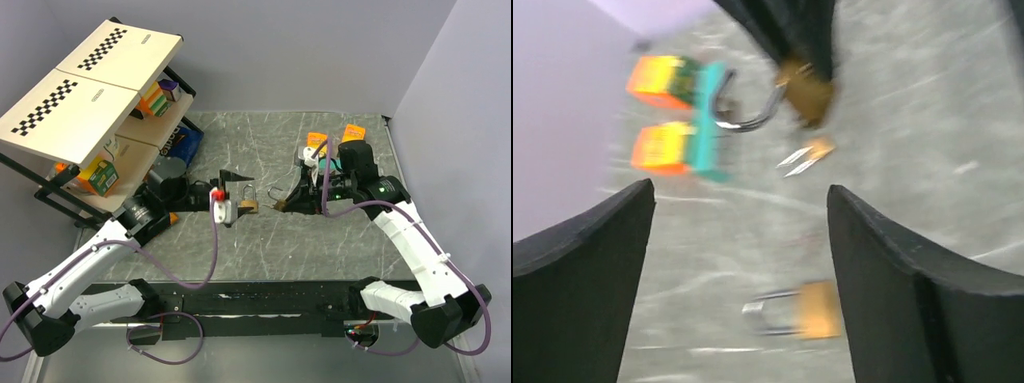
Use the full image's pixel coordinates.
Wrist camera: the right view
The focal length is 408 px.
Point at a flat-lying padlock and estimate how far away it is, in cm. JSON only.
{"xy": [794, 309], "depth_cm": 46.5}
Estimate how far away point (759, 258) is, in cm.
52.0
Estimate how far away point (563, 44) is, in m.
0.785
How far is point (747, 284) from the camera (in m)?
0.516
